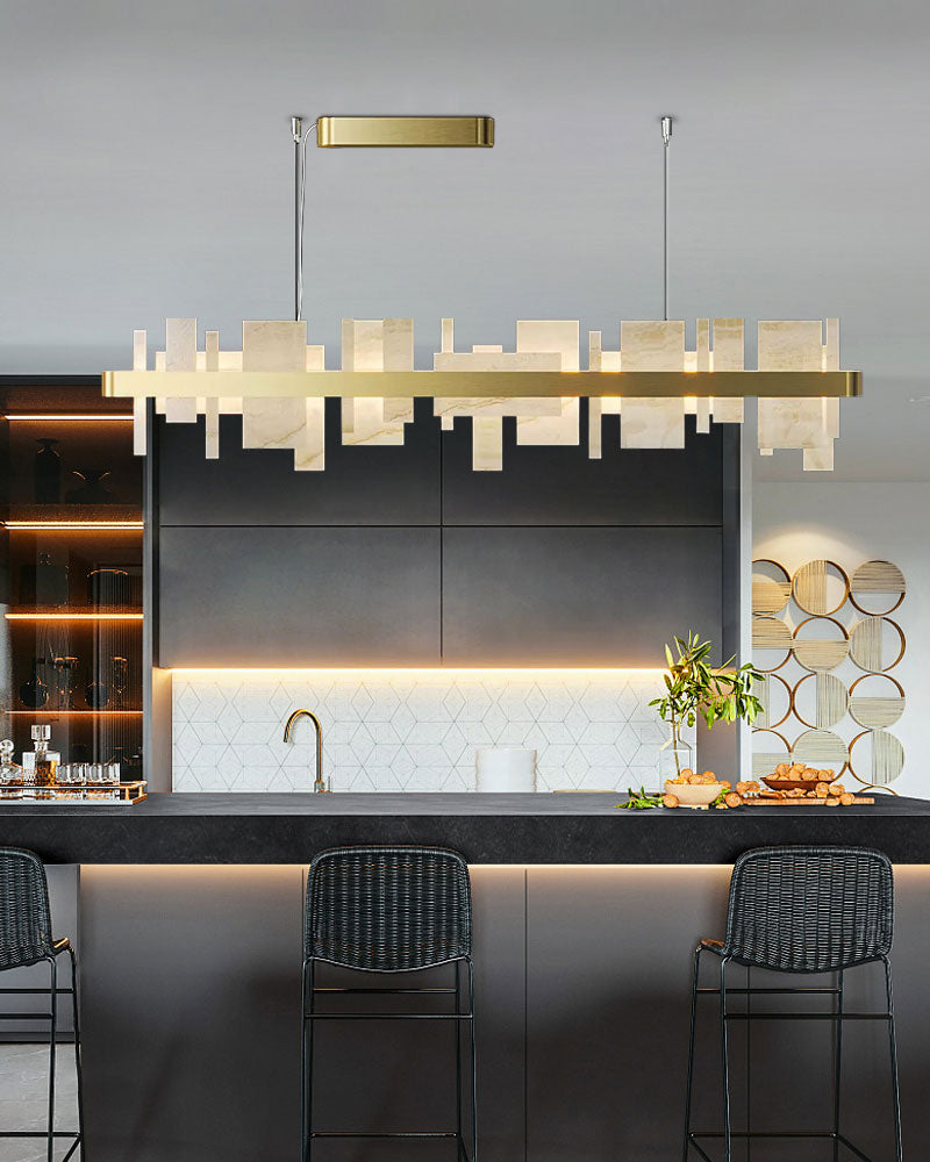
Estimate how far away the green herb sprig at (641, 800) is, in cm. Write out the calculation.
Endpoints: (618, 805), (663, 805)
True size: about 12.6 cm
Apparent size = 663 - 618 = 45 px
Focal length: about 1200 px
Distance = focal length * true size / apparent size = 1200 * 12.6 / 45 = 336.0 cm
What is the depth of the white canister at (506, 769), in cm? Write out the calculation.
Endpoints: (475, 769), (536, 769)
True size: about 25.9 cm
Apparent size = 536 - 475 = 61 px
Distance = focal length * true size / apparent size = 1200 * 25.9 / 61 = 509.5 cm
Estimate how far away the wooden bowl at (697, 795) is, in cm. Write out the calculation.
Endpoints: (664, 791), (721, 793)
True size: about 16.0 cm
Apparent size = sqrt((721 - 664)^2 + (793 - 791)^2) = 57 px
Distance = focal length * true size / apparent size = 1200 * 16.0 / 57 = 336.8 cm
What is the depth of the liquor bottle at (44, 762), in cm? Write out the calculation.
Endpoints: (41, 724), (41, 800)
True size: about 23.6 cm
Apparent size = 800 - 724 = 76 px
Distance = focal length * true size / apparent size = 1200 * 23.6 / 76 = 372.6 cm
